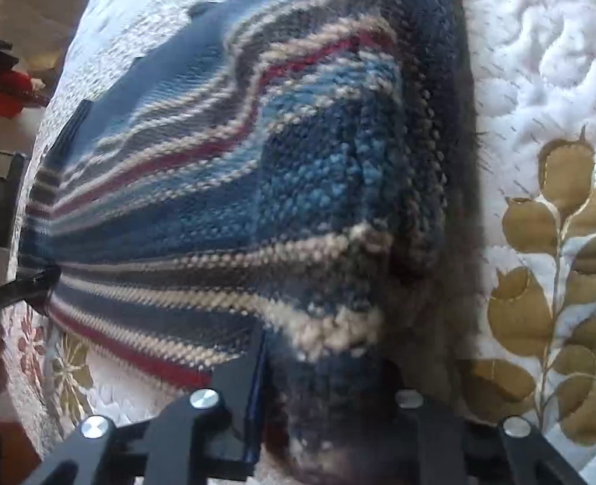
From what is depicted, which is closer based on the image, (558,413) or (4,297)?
(558,413)

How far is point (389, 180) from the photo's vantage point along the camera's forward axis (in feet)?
0.291

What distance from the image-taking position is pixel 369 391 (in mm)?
84

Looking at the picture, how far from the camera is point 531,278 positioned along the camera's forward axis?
94 mm

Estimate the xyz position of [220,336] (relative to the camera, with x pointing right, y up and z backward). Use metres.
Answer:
(-0.033, -0.040, -0.149)

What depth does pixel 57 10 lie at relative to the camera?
5.874 feet

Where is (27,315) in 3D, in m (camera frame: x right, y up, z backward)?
(-0.453, -0.121, -0.470)

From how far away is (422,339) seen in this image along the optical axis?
0.373ft

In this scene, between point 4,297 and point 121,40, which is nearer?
point 4,297

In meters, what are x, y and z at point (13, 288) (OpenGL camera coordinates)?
(-0.305, -0.048, -0.295)

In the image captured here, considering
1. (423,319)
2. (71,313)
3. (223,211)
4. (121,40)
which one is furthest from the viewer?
(121,40)

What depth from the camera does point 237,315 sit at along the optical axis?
14.5 cm

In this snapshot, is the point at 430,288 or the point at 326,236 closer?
the point at 326,236

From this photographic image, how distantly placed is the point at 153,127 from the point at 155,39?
0.248 metres

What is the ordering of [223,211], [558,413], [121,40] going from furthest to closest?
[121,40] → [223,211] → [558,413]

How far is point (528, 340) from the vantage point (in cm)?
9.1

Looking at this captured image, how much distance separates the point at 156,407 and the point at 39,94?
245.6 cm

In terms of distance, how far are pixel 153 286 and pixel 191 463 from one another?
14.3 cm

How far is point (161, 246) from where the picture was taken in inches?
7.34

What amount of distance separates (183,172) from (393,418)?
0.160 m

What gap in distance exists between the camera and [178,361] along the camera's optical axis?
6.39 inches

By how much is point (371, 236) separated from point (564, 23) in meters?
0.122

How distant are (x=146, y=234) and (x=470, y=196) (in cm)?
17.2
